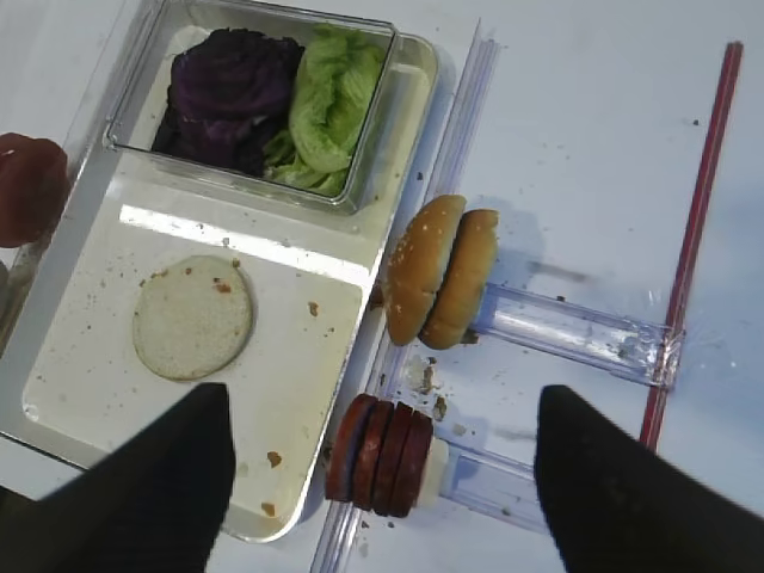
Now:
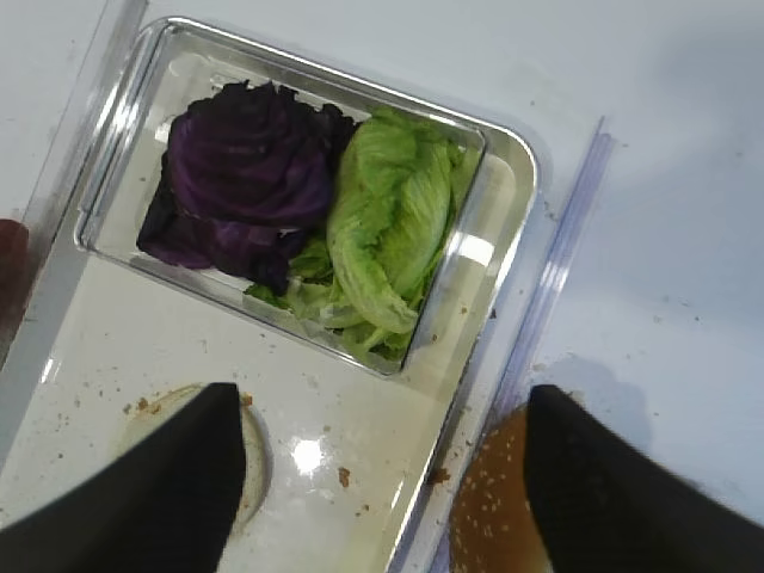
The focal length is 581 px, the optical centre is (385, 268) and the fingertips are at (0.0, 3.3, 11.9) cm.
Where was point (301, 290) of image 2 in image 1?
[273, 174]
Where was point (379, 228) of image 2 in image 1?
[325, 107]
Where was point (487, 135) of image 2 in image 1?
[400, 39]
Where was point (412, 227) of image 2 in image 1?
[350, 106]
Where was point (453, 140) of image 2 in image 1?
[375, 44]
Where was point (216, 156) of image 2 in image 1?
[204, 71]
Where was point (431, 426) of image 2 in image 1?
[375, 259]
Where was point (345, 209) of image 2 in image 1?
[300, 99]
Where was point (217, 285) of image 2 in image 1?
[211, 170]
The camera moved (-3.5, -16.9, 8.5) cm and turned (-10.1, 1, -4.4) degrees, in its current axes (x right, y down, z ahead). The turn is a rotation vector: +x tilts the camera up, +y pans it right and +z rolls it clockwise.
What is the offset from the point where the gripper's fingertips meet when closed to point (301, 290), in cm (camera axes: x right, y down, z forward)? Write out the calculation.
Match in image 1: (273, 174)
Lens distortion: small
With the camera's turn undone = (273, 174) rotated by (10.1, -1, 4.4) degrees = (269, 55)
Parallax in y = 55 - 290 = -235 px
Pixels from centre = 55 - 268 = -213 px
Depth = (focal length · move down - pixels from centre · move ahead) / parallax = (581 · (-16.9) - (-213) · 8.5) / (-235) = (-9818.9 - (-1810.5)) / (-235) = -8008.4 / (-235) = 34.1 cm
Right of the camera = (x - centre x) · depth / focal length = (301 - 385) · 34.1 / 581 = -4.9 cm
Down from the camera = (y - centre y) · depth / focal length = (290 - 268) · 34.1 / 581 = 1.3 cm
From the fingertips = (right, down, depth) - fingertips = (-4.9, 1.3, 34.1) - (0.0, 3.3, 11.9) = (-4.9, -2.0, 22.2) cm
Between the fingers? no
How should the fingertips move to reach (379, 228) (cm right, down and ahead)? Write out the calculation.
Match in image 1: (325, 107)
Lens distortion: small
With the camera's turn undone = (325, 107) rotated by (10.1, -1, 4.4) degrees = (328, -16)
Parallax in y = -16 - 228 = -244 px
Pixels from centre = -16 - 268 = -284 px
Depth = (focal length · move down - pixels from centre · move ahead) / parallax = (581 · (-16.9) - (-284) · 8.5) / (-244) = (-9818.9 - (-2414)) / (-244) = -7404.9 / (-244) = 30.3 cm
Right of the camera = (x - centre x) · depth / focal length = (379 - 385) · 30.3 / 581 = -0.3 cm
Down from the camera = (y - centre y) · depth / focal length = (228 - 268) · 30.3 / 581 = -2.1 cm
From the fingertips = (right, down, depth) - fingertips = (-0.3, -2.1, 30.3) - (0.0, 3.3, 11.9) = (-0.3, -5.4, 18.4) cm
Between the fingers? no
